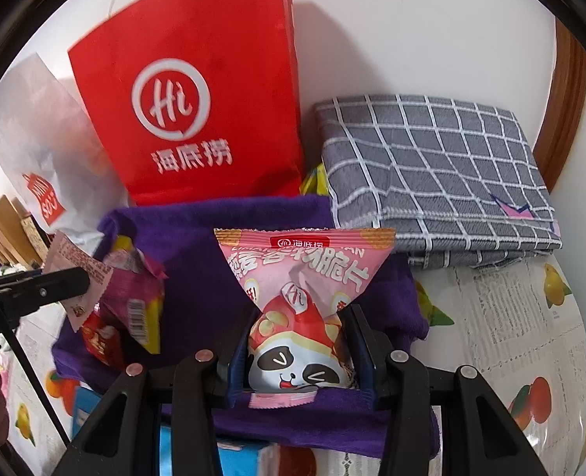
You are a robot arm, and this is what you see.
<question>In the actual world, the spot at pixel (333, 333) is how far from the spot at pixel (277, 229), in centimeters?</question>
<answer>17.5 cm or so.</answer>
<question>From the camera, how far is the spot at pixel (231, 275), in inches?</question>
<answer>Roughly 8.8 in.</answer>
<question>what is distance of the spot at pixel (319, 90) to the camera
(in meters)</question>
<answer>I'd estimate 0.275 m.</answer>
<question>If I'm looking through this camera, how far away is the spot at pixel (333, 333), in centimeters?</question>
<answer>Approximately 8.5 cm.</answer>
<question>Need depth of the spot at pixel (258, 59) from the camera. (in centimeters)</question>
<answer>Looks like 15.0 cm.</answer>
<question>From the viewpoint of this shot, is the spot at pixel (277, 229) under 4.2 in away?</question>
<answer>no</answer>
